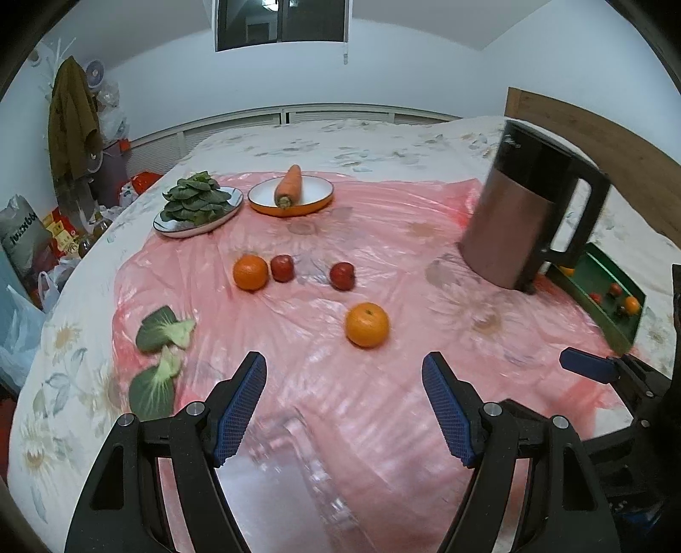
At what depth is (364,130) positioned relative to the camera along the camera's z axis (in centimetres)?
105.4

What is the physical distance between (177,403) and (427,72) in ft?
7.568

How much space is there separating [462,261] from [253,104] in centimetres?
184.5

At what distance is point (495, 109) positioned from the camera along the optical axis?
1646mm

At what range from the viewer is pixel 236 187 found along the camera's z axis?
1.695 ft

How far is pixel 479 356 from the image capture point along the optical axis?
0.237m

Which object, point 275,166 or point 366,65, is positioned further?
point 366,65

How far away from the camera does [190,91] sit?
4.012ft

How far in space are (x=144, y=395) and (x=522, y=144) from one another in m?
0.509

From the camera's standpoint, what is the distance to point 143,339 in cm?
22.8

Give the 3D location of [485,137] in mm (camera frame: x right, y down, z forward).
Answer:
(630, -657, 881)

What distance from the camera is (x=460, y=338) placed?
0.254m

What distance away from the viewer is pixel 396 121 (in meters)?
1.729

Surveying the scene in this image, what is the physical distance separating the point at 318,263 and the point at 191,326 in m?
0.180

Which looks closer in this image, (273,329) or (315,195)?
(273,329)

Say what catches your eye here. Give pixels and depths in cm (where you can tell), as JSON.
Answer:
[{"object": "brown kettle", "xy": [517, 220], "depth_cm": 28.8}, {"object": "small red fruit", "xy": [283, 267], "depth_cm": 31.2}, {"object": "green tray", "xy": [604, 293]}, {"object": "loose orange", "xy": [367, 324], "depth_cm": 24.1}, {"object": "pink plastic sheet", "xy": [383, 404], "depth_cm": 20.3}, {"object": "clear glass dish", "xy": [289, 481]}]

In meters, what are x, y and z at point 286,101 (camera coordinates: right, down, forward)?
(-0.392, -1.322, 1.491)

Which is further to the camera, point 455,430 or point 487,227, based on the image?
point 487,227
